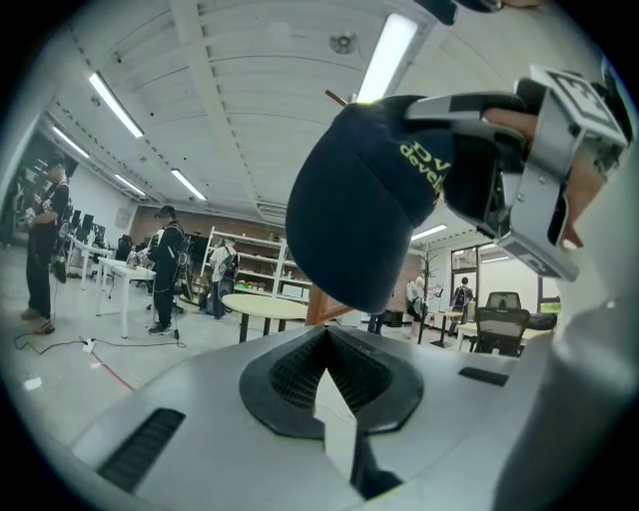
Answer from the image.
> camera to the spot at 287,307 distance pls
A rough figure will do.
1.45 metres, roughly.
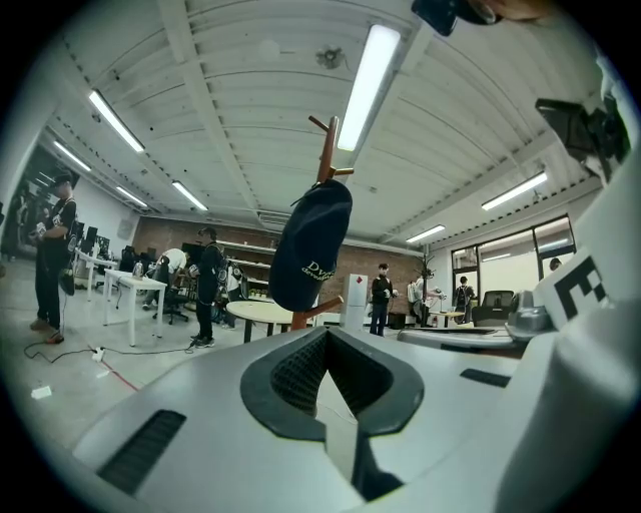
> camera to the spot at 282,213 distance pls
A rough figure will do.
3.69 metres, roughly.
